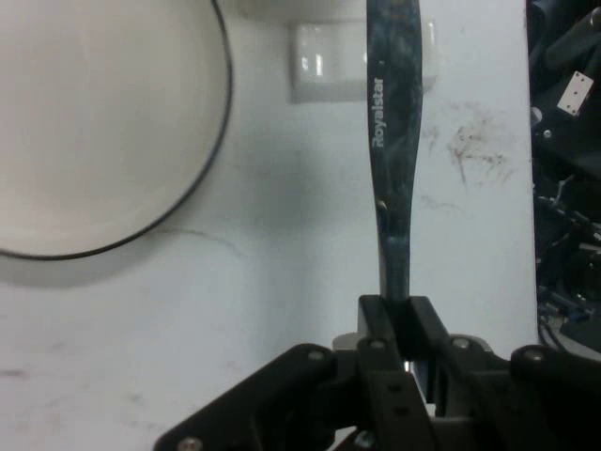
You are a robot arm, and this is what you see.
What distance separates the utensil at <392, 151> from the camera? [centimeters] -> about 17.9 centimeters
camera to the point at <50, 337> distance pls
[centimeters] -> about 30.0 centimeters
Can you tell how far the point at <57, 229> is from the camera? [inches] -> about 11.5 inches
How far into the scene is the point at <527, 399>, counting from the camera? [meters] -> about 0.107 meters
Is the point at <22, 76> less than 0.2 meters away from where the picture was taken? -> no
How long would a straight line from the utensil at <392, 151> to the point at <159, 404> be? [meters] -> about 0.198 meters
